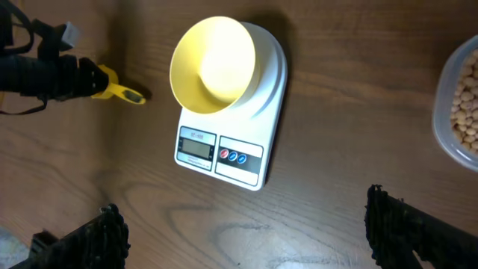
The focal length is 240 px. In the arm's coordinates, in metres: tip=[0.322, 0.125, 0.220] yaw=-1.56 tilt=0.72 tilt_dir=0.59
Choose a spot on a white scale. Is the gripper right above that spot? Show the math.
White scale: pixel (225, 140)
Spot straight below the gripper: (318, 188)
Gap right in the picture ≈ -0.119 m
Gap up in the picture ≈ 0.063 m
Picture right, in the arm's axes = (cos(yaw), sin(yaw)) = (cos(-1.56), sin(-1.56)) = (0.011, -1.000)
Picture up, in the arm's axes = (-sin(yaw), cos(yaw)) = (1.000, 0.011)
Move = gap right × picture right + gap up × picture up = -0.119 × (0.011, -1.000) + 0.063 × (1.000, 0.011) = (0.062, 0.120) m
New position = tip + move = (0.322, 0.125) + (0.062, 0.120) = (0.384, 0.245) m
Distance to move = √(0.062² + 0.120²) = 0.135 m
Lined up (within 0.02 m)? 0.135 ≥ 0.02, so no
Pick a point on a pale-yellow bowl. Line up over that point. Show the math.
Pale-yellow bowl: pixel (213, 70)
Spot straight below the gripper: (318, 188)
Gap right in the picture ≈ -0.124 m
Gap up in the picture ≈ 0.157 m
Picture right, in the arm's axes = (cos(yaw), sin(yaw)) = (cos(-1.56), sin(-1.56)) = (0.011, -1.000)
Picture up, in the arm's axes = (-sin(yaw), cos(yaw)) = (1.000, 0.011)
Move = gap right × picture right + gap up × picture up = -0.124 × (0.011, -1.000) + 0.157 × (1.000, 0.011) = (0.156, 0.126) m
New position = tip + move = (0.322, 0.125) + (0.156, 0.126) = (0.478, 0.251) m
Distance to move = √(0.156² + 0.126²) = 0.201 m
Lined up already (within 0.02 m)? 0.201 ≥ 0.02, so no
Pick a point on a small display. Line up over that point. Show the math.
Small display: pixel (193, 146)
Spot straight below the gripper: (318, 188)
Gap right in the picture ≈ -0.176 m
Gap up in the picture ≈ 0.057 m
Picture right, in the arm's axes = (cos(yaw), sin(yaw)) = (cos(-1.56), sin(-1.56)) = (0.011, -1.000)
Picture up, in the arm's axes = (-sin(yaw), cos(yaw)) = (1.000, 0.011)
Move = gap right × picture right + gap up × picture up = -0.176 × (0.011, -1.000) + 0.057 × (1.000, 0.011) = (0.055, 0.177) m
New position = tip + move = (0.322, 0.125) + (0.055, 0.177) = (0.377, 0.302) m
Distance to move = √(0.055² + 0.177²) = 0.185 m
Lined up already (within 0.02 m)? 0.185 ≥ 0.02, so no
